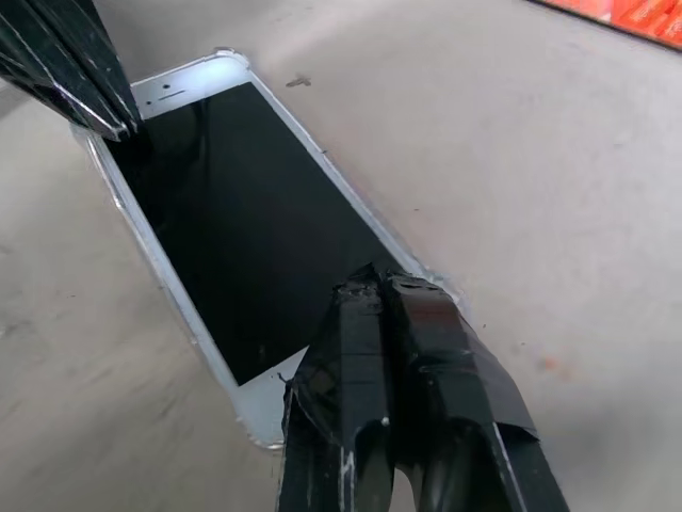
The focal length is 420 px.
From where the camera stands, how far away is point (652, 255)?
0.362 ft

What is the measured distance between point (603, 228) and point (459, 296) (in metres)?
0.046

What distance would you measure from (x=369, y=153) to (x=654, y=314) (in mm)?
87

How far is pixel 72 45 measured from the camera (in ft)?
0.338

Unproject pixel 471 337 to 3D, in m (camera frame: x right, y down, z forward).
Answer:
(0.023, 0.014, 0.069)

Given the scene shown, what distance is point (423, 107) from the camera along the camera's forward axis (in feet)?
0.455

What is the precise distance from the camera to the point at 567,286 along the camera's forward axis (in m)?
0.108

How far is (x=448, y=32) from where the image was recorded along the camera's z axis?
15.5cm

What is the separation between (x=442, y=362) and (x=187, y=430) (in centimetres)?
6.4

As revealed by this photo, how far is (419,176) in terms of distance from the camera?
0.126 meters

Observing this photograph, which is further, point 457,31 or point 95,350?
point 457,31

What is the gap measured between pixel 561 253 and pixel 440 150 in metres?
0.046

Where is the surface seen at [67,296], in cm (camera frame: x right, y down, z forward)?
(-7.2, 1.1, 11.1)

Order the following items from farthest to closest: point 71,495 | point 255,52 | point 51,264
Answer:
point 255,52 > point 51,264 > point 71,495

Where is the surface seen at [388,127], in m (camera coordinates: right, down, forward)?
(0.017, -0.041, 0.135)

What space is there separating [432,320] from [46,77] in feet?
0.344

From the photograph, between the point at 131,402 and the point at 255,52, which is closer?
the point at 131,402

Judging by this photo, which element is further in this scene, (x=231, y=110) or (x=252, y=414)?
(x=231, y=110)

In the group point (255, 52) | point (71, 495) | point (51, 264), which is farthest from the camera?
point (255, 52)

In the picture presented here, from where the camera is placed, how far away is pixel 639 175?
0.123 metres

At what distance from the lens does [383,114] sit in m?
0.137

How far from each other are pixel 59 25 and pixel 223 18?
0.224 ft

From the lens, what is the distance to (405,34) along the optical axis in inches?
6.11
